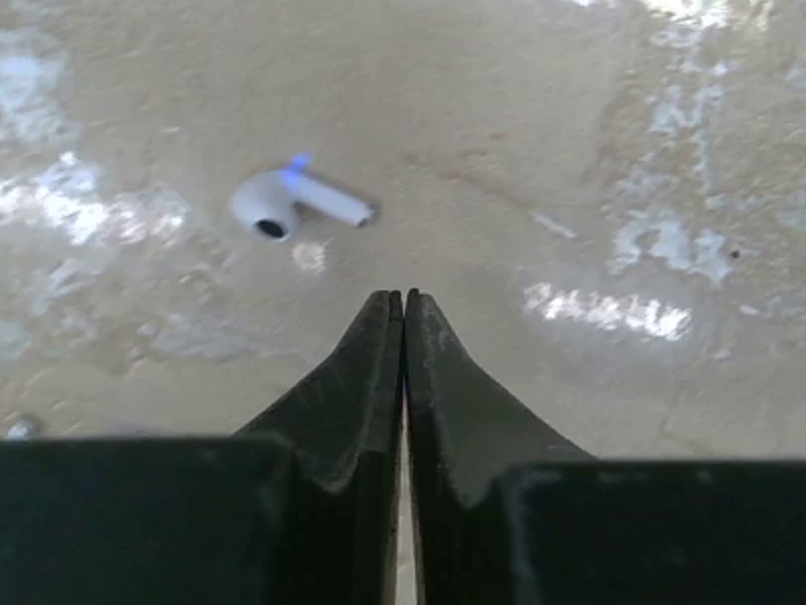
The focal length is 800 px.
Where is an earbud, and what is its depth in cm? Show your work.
Location: (266, 200)
Edge pixels: (231, 213), (346, 192)
Apparent size = √((346 − 231)² + (213 − 192)²) = 117 px
Physical size ≈ 2.8 cm
Distance from the camera = focal length × physical size ÷ apparent size = 800 × 2.8 ÷ 117 = 19.1 cm
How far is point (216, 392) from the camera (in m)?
0.199
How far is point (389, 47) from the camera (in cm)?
18.0
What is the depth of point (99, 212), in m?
0.189
